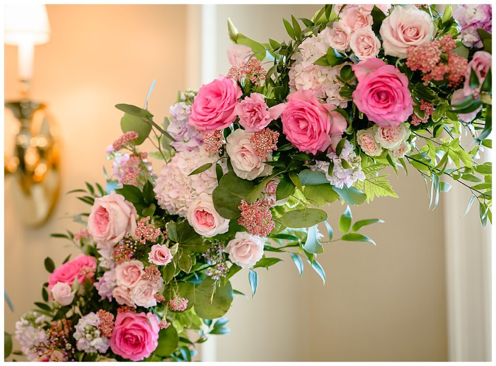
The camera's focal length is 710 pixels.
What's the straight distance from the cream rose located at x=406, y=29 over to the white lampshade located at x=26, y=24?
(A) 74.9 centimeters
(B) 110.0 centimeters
B
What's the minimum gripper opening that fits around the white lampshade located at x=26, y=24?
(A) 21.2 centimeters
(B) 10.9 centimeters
B
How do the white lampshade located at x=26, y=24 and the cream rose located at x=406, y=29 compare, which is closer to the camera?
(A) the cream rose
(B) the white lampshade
A
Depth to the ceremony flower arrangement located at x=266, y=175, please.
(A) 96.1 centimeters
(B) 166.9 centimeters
A
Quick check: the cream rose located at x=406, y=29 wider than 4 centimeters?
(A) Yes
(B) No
A
